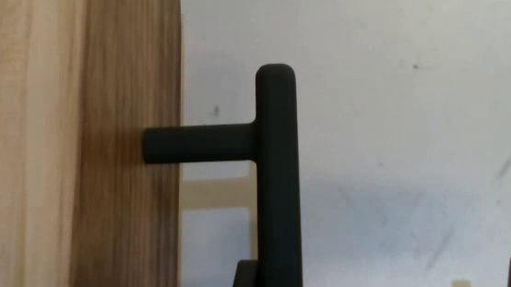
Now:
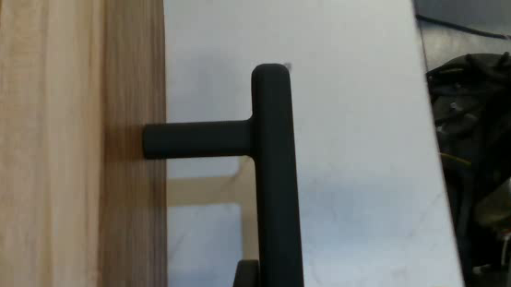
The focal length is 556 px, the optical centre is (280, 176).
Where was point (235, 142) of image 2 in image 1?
moved
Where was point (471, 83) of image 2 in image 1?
out of view
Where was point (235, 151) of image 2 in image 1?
moved
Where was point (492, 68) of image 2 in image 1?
out of view
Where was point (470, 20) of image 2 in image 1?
out of view
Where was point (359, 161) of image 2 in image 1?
out of view
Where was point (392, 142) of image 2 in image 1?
out of view
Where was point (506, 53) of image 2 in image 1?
out of view
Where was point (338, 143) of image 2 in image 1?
out of view
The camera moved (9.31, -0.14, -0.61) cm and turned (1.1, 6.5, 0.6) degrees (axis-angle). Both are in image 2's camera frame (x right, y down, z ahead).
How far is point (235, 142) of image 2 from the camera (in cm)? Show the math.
In image 1: it moved, so can't triangulate
Estimated depth ≈ 19.0 cm
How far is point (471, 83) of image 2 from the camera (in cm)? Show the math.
In image 1: out of view, so can't triangulate
Estimated depth ≈ 74.2 cm
